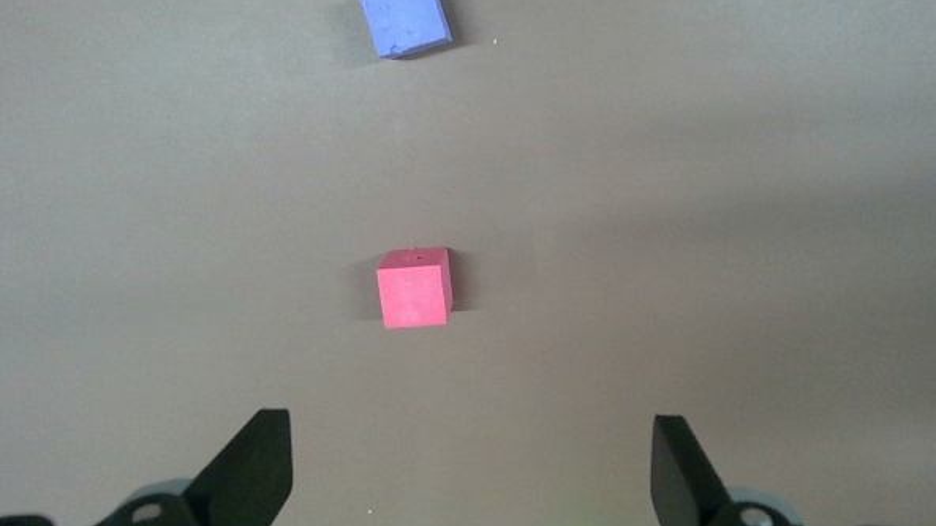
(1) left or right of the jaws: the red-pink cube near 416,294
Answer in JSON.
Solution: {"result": "left"}
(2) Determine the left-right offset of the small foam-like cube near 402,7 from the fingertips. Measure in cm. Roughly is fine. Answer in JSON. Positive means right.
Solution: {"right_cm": -8}
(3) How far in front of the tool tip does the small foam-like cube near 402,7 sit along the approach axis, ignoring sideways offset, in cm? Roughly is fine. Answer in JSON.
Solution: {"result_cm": 37}
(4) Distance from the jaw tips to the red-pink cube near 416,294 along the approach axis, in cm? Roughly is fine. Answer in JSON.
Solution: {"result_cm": 40}
